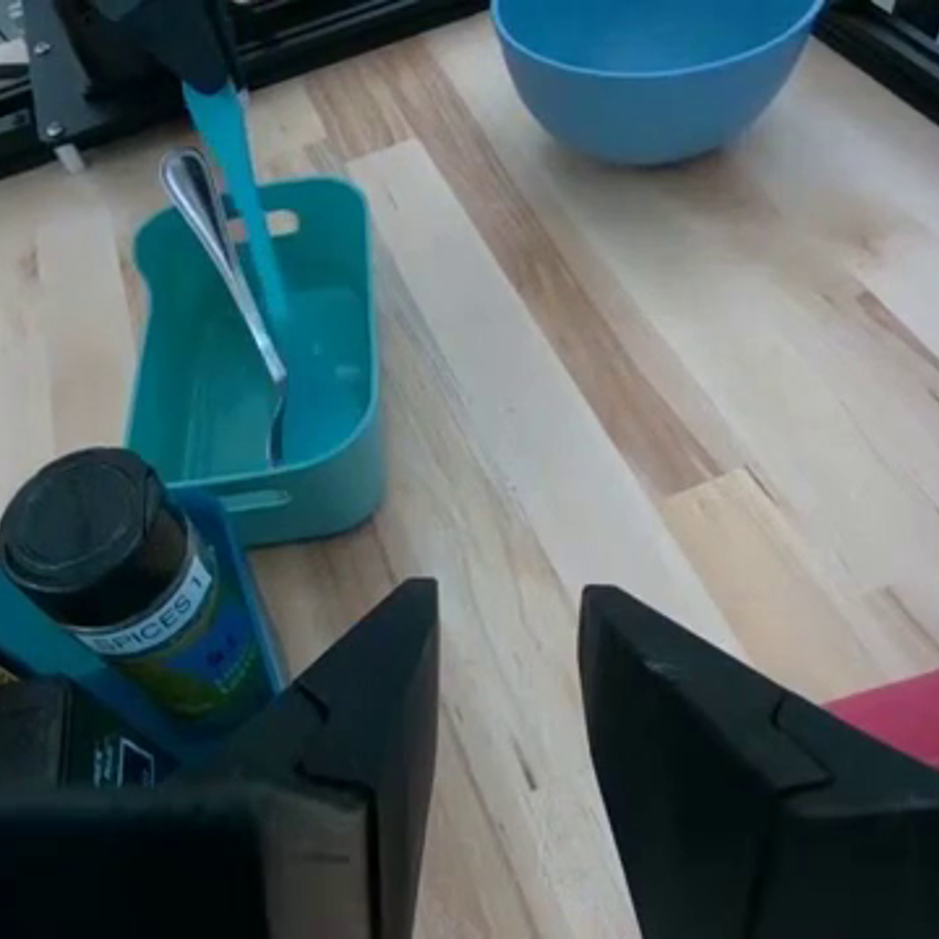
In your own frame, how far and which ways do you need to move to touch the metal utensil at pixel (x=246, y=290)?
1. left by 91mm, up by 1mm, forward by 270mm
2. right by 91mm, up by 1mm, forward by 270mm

1

